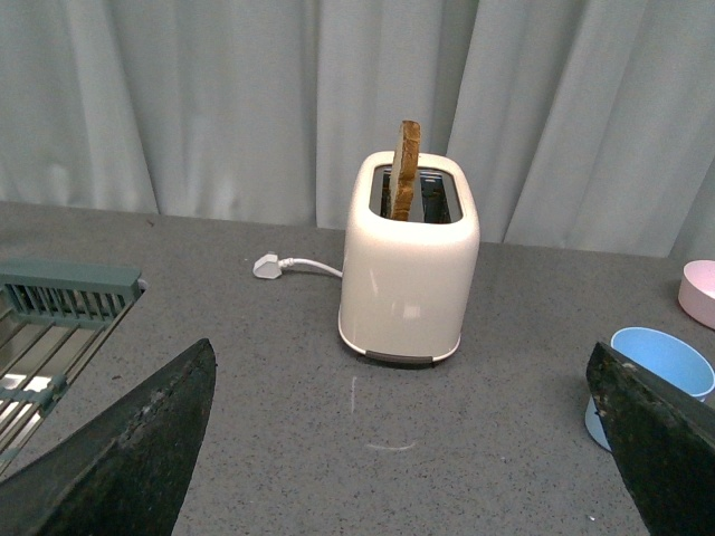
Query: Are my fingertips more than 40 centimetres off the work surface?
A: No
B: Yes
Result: A: No
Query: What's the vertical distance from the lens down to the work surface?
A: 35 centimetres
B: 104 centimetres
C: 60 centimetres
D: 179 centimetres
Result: A: 35 centimetres
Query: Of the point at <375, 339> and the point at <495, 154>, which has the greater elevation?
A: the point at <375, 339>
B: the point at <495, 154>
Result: B: the point at <495, 154>
